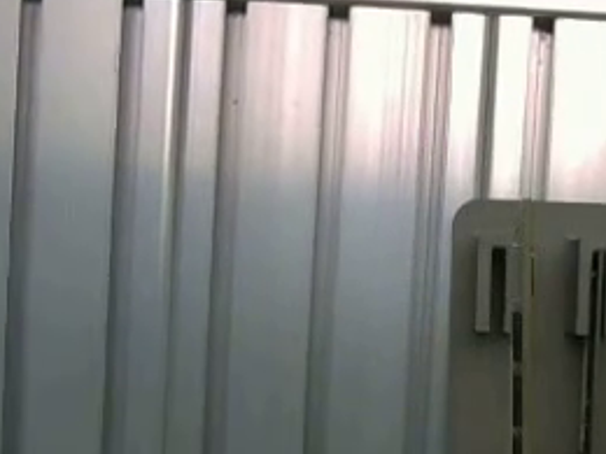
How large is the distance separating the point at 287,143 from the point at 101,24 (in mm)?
86

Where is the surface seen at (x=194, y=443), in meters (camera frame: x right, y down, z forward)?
(-0.042, 0.085, 0.362)

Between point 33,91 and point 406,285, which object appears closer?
point 406,285

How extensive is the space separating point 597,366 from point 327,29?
6.56 inches

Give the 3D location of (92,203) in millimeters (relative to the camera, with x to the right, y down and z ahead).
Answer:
(-80, -8, 377)

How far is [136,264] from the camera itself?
37.1 cm

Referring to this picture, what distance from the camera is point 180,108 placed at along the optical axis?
375 millimetres

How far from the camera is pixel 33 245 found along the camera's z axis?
1.244 feet

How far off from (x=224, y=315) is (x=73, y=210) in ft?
0.236

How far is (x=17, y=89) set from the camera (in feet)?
1.265

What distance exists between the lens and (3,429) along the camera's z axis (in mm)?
375

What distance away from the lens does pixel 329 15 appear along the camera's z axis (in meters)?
0.372

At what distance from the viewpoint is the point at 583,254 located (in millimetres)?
319

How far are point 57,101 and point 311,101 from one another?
3.91 inches

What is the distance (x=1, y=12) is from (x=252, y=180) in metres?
0.118

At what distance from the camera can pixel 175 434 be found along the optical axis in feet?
1.193

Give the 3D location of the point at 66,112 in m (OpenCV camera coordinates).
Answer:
(-0.090, -0.043, 0.381)

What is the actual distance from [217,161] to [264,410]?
99 millimetres

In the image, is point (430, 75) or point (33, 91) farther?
point (33, 91)

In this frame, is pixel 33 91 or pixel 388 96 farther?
pixel 33 91

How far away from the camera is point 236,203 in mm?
368
